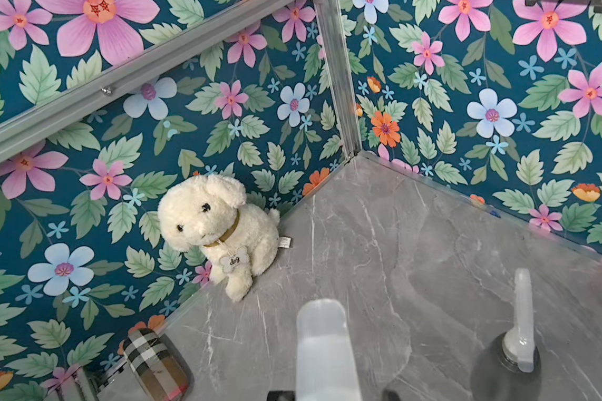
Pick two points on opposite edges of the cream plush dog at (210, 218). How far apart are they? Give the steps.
True size ≈ 22.4 cm
Endpoints: (174, 186), (267, 267)
Size in pixels = √((267 - 174)² + (267 - 186)²) = 123 px
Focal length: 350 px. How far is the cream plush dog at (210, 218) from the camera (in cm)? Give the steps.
Depth = focal length · true size / size in pixels = 350 · 22.4 / 123 = 63.7 cm
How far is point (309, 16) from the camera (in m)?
0.710
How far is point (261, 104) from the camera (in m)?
0.714
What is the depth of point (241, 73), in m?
0.655
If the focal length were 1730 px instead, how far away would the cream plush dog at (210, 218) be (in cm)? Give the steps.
Depth = focal length · true size / size in pixels = 1730 · 22.4 / 123 = 315.1 cm
